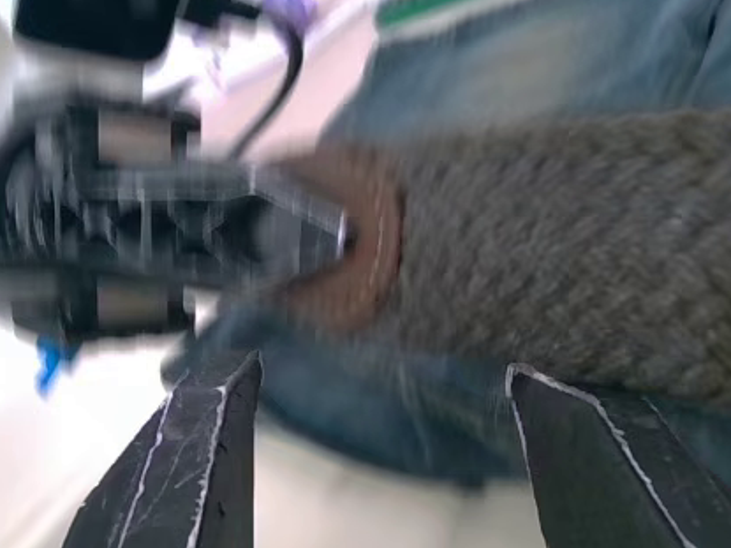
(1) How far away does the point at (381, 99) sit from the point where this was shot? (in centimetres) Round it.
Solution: 49 cm
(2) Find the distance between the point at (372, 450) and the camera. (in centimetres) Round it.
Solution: 25 cm
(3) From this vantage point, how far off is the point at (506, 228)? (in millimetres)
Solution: 95 mm
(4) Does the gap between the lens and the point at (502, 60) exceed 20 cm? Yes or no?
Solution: yes
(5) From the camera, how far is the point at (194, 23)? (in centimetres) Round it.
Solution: 19 cm
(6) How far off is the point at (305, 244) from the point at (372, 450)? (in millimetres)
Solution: 152 mm
